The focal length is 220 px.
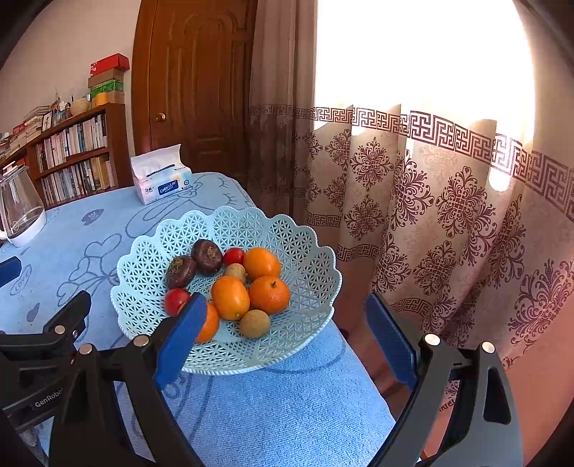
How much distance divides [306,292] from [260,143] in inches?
37.91

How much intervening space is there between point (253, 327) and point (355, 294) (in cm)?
63.1

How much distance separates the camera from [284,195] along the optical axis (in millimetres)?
1125

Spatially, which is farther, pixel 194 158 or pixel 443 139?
pixel 194 158

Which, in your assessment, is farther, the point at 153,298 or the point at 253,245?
the point at 253,245

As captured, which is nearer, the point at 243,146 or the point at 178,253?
the point at 178,253

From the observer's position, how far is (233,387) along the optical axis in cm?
14.0

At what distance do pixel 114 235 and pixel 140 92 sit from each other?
1276 mm

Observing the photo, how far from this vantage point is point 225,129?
1269mm

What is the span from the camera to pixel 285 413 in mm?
122

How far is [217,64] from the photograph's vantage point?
102.3 cm

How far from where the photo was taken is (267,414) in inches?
4.76

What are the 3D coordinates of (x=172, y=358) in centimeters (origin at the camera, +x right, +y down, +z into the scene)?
(-4.4, 4.8, 6.9)

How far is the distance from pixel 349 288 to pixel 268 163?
0.700 m

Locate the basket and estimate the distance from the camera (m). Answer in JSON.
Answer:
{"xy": [305, 287], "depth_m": 0.221}

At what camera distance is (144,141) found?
1.129 m

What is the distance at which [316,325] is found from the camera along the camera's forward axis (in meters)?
0.156

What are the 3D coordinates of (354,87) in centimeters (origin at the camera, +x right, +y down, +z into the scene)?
(23.1, -48.6, 58.3)
